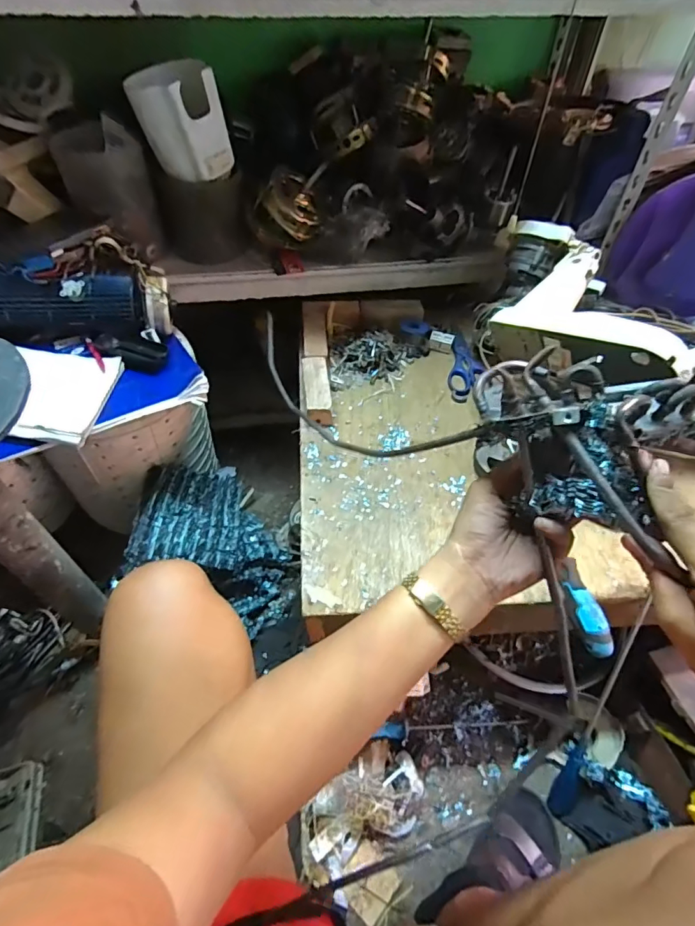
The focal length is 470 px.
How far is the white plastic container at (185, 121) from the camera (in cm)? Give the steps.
Endpoints: (164, 62), (194, 183)
True span ≈ 18.8 cm
Span in the image = √((194 - 164)² + (183 - 62)²) = 125 px
Distance = focal length × true span / span in the image = 470 × 18.8 / 125 = 70.7 cm
